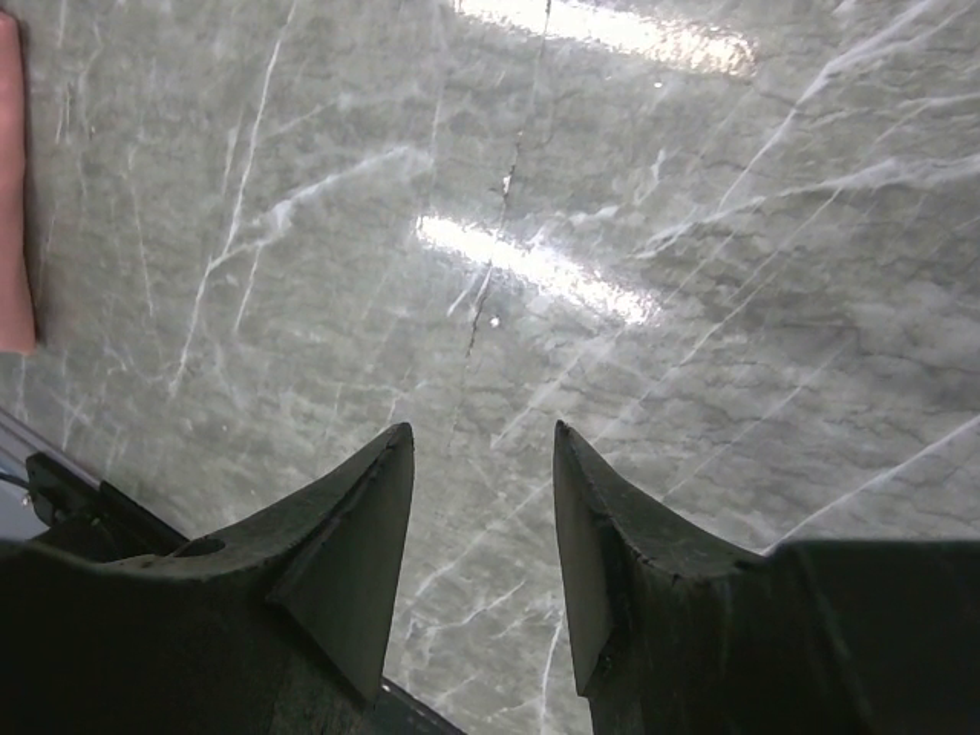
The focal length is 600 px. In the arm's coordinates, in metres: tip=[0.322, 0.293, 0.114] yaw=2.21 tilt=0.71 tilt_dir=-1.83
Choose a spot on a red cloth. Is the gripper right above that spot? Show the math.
Red cloth: at (16, 294)
Where the gripper would land: (611, 336)
Error right in the picture ~ -0.406 m
Error up in the picture ~ -0.021 m (measured parallel to the ground, though from here the point appears above the landing spot)
Picture right, in the arm's axes = (cos(yaw), sin(yaw)) = (cos(2.21), sin(2.21)) = (-0.597, 0.803)
Picture up, in the arm's axes = (-sin(yaw), cos(yaw)) = (-0.803, -0.597)
Move = error right * picture right + error up * picture up = -0.406 * (-0.597, 0.803) + (-0.021) * (-0.803, -0.597) = (0.259, -0.313) m
New position = tip + move = (0.322, 0.293) + (0.259, -0.313) = (0.581, -0.020) m
Distance to move = sqrt(0.259**2 + (-0.313)**2) = 0.406 m
Lined up (within 0.02 m)? 0.406 >= 0.02, so no
